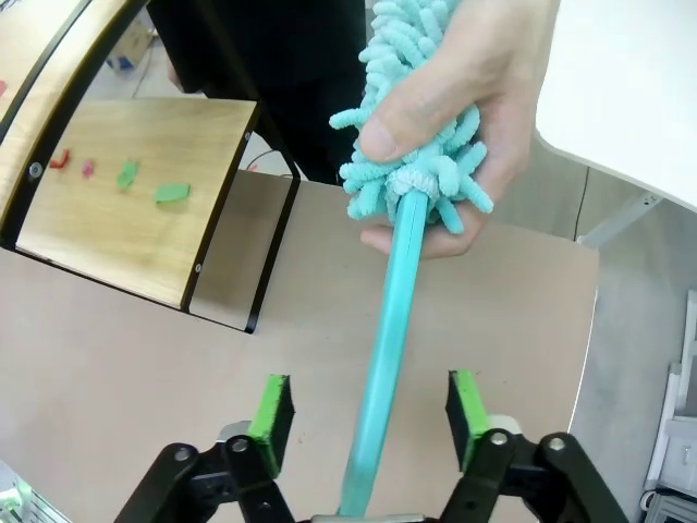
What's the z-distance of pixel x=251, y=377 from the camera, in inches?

About 17.4 inches.

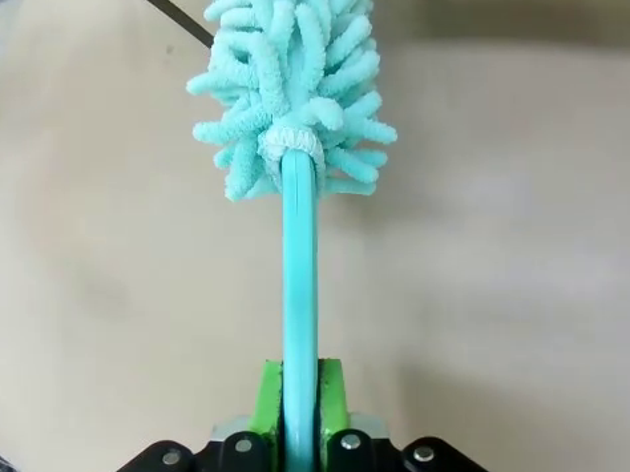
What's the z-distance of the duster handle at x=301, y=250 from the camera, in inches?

About 5.2 inches.

